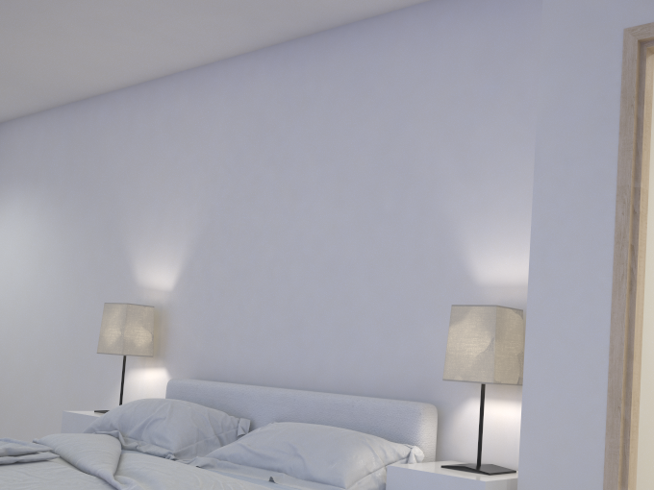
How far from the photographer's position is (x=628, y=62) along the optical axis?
2.70 m

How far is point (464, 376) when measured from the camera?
2.96 meters

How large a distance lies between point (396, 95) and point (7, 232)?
3397mm

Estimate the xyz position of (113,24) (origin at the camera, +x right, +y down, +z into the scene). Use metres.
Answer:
(-1.03, -1.06, 4.20)

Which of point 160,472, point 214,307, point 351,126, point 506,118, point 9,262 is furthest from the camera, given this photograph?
point 9,262

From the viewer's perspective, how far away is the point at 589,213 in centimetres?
271

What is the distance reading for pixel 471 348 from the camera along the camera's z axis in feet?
9.70

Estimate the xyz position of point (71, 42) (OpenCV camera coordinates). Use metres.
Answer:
(-1.32, -1.04, 4.49)

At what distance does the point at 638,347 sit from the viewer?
2.59 meters

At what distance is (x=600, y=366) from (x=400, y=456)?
2.84 ft

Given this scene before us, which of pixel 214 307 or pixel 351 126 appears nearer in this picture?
pixel 351 126

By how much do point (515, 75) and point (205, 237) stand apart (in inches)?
73.8

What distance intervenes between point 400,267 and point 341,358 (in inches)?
19.4

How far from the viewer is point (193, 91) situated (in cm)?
471

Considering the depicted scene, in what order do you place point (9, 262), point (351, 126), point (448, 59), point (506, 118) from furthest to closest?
1. point (9, 262)
2. point (351, 126)
3. point (448, 59)
4. point (506, 118)

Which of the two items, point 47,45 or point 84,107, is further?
point 84,107

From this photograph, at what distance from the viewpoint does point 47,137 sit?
5728 mm

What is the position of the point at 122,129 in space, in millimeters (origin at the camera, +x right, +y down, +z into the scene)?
(-1216, -686, 5134)

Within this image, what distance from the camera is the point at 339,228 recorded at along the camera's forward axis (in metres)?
3.83

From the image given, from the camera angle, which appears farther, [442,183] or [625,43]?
[442,183]

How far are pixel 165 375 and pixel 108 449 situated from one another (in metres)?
1.38

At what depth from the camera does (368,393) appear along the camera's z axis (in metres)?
3.58

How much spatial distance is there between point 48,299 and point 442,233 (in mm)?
3032
